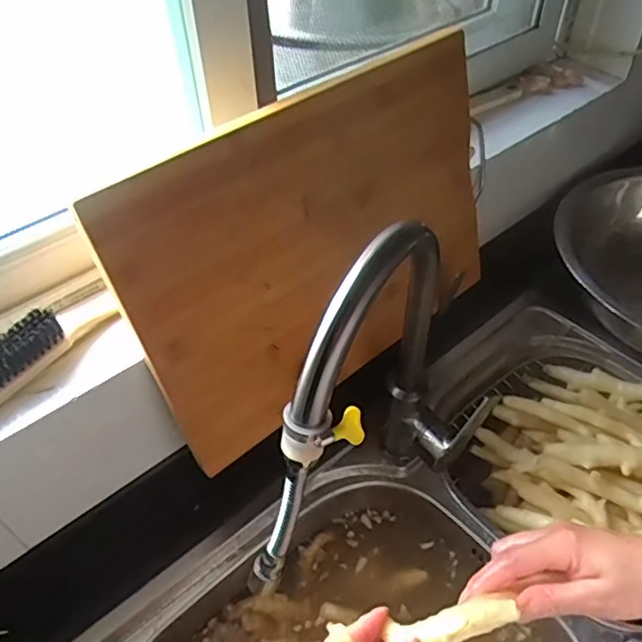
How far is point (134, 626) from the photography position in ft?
1.853

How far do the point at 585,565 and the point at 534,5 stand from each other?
2.285ft

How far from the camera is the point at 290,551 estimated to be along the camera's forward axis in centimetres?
67.1

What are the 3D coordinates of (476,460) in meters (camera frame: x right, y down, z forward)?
(0.194, 0.175, 0.737)

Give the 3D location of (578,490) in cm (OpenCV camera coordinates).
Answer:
(27.7, 18.3, 63.3)

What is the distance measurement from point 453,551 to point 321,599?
0.518 feet

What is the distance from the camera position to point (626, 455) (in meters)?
0.614

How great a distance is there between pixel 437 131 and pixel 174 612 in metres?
0.545

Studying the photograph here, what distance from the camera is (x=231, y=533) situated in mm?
616

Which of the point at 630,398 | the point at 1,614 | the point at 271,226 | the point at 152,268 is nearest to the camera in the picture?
the point at 152,268

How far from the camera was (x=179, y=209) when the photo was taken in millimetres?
447

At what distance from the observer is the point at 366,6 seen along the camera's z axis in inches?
33.28

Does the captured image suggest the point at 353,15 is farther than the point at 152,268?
Yes

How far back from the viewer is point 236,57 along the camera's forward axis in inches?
19.82

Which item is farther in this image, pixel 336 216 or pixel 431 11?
pixel 431 11

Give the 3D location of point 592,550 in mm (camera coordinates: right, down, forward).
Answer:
(178, 150, 386)

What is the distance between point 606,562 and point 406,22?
767 millimetres

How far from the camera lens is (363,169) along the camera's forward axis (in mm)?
564

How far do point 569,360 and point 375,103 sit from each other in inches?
17.90

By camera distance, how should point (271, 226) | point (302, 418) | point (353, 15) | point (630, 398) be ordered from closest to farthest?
1. point (302, 418)
2. point (271, 226)
3. point (630, 398)
4. point (353, 15)

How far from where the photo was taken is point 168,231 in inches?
17.64

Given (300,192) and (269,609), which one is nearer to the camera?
(300,192)

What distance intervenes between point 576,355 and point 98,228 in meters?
0.639
